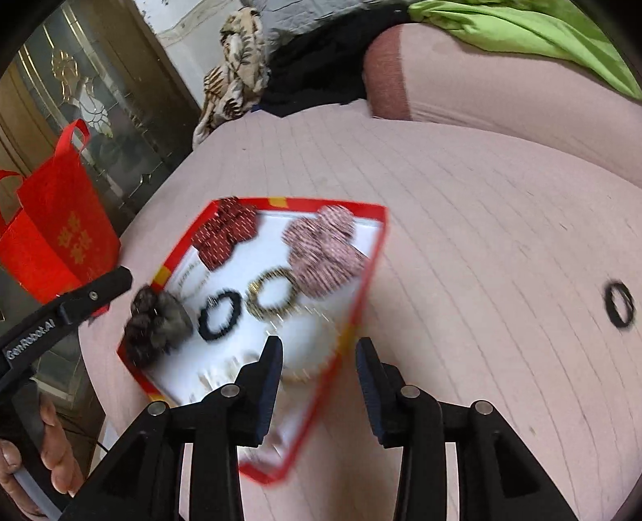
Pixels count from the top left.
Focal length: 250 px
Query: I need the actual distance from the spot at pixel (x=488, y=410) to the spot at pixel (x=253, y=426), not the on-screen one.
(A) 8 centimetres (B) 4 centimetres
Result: (A) 8 centimetres
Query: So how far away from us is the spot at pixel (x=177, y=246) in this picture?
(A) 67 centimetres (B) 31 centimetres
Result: (B) 31 centimetres
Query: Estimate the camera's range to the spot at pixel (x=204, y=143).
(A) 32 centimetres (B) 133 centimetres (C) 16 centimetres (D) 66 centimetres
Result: (D) 66 centimetres
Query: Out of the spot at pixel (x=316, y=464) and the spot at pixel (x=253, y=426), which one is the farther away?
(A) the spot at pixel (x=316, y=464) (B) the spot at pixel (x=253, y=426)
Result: (A) the spot at pixel (x=316, y=464)
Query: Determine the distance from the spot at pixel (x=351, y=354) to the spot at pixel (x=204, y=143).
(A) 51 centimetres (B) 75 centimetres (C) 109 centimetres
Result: (B) 75 centimetres
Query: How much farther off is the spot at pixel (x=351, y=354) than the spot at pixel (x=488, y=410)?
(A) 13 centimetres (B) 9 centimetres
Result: (A) 13 centimetres
